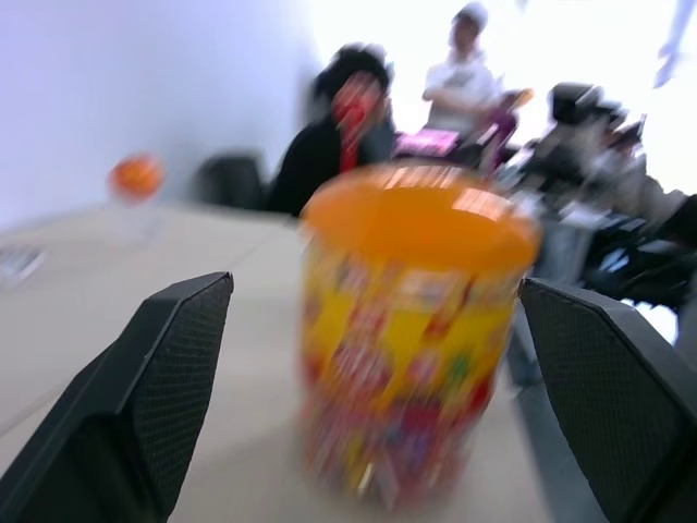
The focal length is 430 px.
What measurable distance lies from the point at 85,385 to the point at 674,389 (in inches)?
3.24

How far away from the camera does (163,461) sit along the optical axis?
0.066 metres

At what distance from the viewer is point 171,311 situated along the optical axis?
0.233ft

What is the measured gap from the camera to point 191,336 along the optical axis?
76mm

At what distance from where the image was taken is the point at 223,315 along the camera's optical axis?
96mm

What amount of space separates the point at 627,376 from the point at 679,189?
1.634 ft

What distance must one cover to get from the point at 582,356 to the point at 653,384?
0.016 m

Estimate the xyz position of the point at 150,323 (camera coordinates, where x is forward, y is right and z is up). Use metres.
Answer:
(0.069, -0.032, -0.010)

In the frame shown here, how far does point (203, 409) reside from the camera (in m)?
0.084

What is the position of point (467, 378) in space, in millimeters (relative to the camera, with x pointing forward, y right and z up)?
(228, 64, -62)

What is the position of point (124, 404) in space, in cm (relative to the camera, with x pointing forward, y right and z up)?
(5.7, -3.0, -1.9)

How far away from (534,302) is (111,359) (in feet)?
0.282

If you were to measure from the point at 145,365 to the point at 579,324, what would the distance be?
0.244ft

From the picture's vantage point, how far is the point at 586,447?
7.5 cm

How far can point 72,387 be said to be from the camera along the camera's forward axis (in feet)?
0.198

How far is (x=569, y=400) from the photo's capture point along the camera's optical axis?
3.17 inches

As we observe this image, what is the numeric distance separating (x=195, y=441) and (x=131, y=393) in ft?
0.085

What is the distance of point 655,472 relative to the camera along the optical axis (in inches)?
2.39
